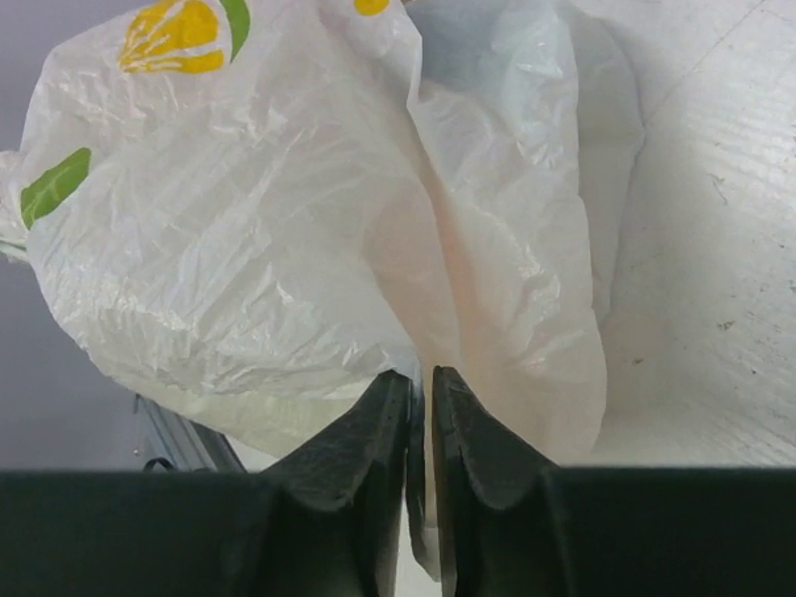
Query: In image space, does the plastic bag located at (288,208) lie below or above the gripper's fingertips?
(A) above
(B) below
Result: A
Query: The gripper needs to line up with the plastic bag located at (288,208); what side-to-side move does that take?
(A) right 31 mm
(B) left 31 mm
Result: B
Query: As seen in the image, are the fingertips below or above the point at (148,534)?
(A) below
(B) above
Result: B
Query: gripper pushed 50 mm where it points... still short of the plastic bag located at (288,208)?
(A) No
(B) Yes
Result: A
